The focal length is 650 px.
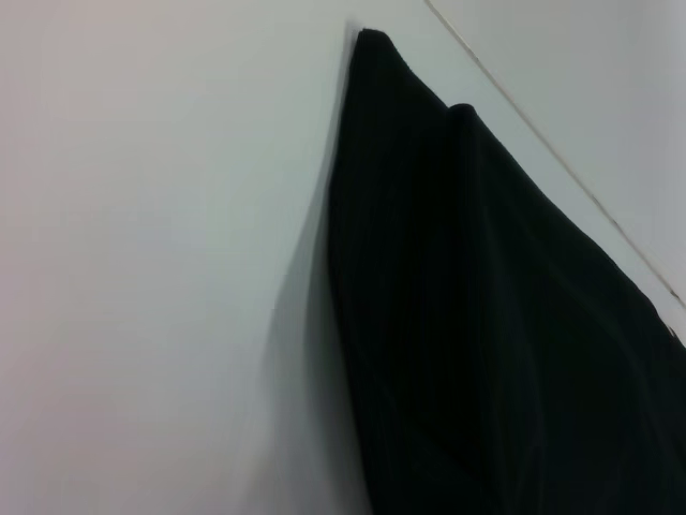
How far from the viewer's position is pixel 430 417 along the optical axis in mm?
222

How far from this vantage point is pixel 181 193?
183 mm

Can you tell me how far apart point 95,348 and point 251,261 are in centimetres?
5.6

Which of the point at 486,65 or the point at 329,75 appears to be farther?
the point at 486,65

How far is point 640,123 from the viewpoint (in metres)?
0.532

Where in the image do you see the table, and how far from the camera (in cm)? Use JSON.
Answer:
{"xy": [161, 268], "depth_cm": 17.3}

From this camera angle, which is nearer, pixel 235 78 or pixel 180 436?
pixel 180 436

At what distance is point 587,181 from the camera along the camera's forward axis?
0.417 meters

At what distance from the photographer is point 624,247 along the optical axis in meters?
0.441

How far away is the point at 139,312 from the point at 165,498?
0.045 meters

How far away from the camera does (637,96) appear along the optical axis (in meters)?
0.542

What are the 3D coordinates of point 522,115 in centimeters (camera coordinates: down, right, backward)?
(-8.1, 10.4, -36.5)

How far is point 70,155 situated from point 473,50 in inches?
9.26

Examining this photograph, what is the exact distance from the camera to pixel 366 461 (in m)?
0.212

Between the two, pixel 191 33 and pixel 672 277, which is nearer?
pixel 191 33

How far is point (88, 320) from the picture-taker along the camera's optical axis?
0.507 feet

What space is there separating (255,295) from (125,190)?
1.91 inches

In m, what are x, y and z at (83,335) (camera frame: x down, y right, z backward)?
(0.017, -0.059, -0.153)
